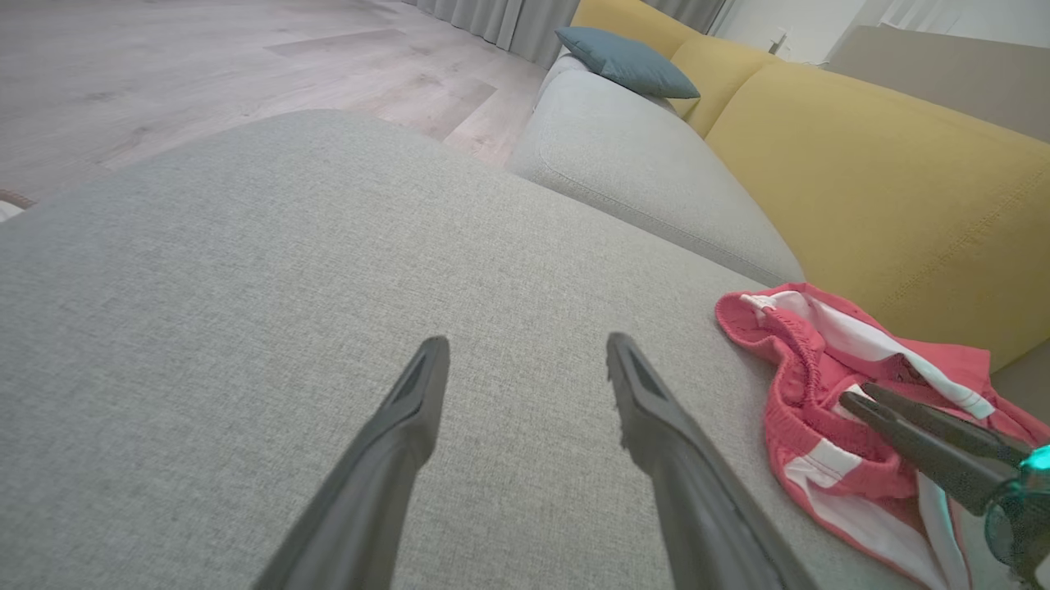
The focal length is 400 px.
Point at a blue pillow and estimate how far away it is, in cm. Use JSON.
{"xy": [627, 62], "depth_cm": 147.3}
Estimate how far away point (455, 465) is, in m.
0.17
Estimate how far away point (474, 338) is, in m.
0.22
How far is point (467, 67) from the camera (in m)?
2.25
